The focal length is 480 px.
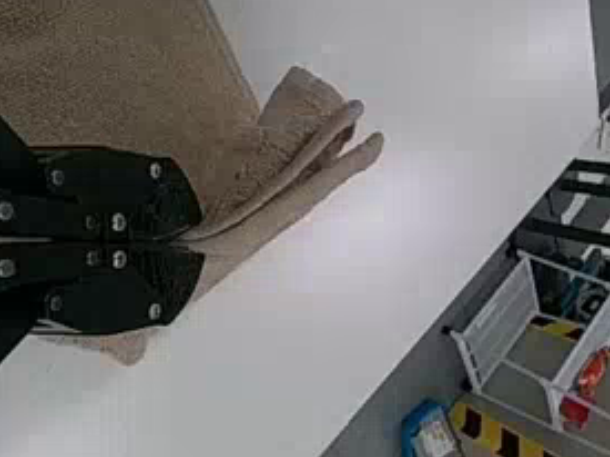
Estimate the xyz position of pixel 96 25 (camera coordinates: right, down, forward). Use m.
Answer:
(-0.112, -0.110, 0.278)

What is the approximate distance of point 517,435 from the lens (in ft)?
6.11

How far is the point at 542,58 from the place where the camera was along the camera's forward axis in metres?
0.56

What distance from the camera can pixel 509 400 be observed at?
1.99 m

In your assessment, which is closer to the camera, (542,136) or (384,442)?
(542,136)

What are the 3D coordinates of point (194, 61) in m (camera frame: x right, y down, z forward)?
(-0.068, -0.104, 0.311)

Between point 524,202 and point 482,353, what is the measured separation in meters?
1.62

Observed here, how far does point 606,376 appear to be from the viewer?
189.6cm

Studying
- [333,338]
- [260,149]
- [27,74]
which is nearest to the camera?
[27,74]

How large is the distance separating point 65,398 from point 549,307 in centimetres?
248.6

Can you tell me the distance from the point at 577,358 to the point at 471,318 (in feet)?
1.56

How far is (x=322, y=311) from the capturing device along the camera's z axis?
1.418ft

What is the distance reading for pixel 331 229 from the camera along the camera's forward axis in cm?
41.9

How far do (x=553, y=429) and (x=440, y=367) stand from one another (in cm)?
50.0

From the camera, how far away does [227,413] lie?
0.39 metres

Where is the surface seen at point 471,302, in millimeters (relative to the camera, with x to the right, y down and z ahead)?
(732, 327, 2040)

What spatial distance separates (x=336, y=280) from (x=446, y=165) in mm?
176

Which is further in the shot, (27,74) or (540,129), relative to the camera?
(540,129)

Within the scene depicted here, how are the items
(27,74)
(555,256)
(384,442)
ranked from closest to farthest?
(27,74), (384,442), (555,256)

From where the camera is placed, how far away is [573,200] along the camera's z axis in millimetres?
2362

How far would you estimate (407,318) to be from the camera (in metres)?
0.50

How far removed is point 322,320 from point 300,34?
239 millimetres

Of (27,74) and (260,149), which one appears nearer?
(27,74)
